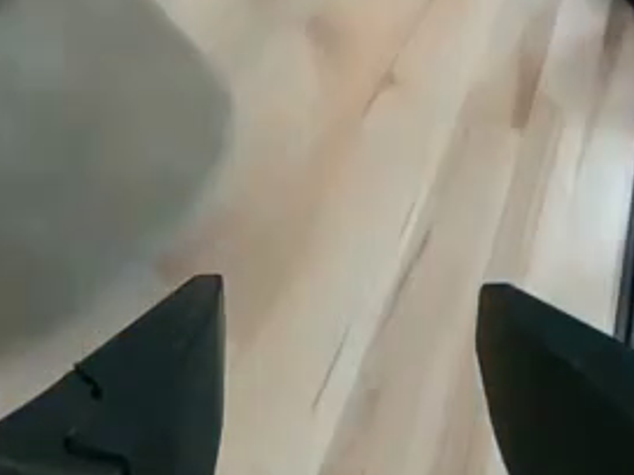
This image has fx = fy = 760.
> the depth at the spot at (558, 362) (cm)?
8.3
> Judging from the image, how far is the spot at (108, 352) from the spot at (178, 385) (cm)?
1.0
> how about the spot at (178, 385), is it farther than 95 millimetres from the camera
no
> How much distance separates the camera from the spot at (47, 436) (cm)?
6.3
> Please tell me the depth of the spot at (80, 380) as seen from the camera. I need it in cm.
7.4
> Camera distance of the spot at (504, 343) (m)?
0.098
